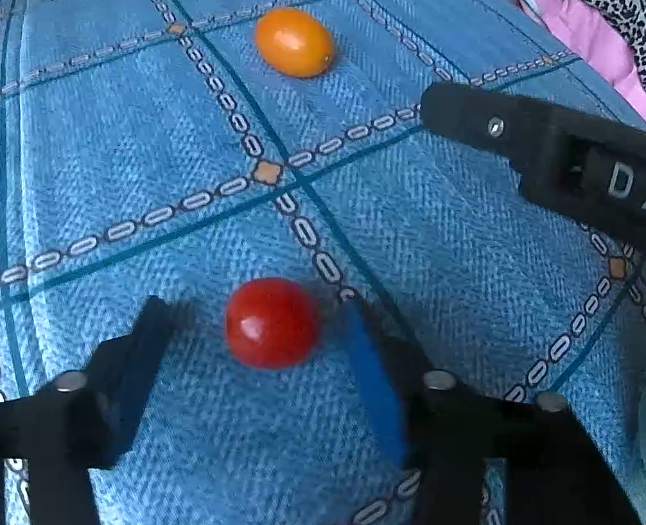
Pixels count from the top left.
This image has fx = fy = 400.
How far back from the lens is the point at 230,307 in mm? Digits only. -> 105
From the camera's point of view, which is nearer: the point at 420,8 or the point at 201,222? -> point at 201,222
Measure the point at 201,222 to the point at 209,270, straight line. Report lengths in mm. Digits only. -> 19
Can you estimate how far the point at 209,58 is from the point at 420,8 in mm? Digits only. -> 162
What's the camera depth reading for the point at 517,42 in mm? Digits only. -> 239
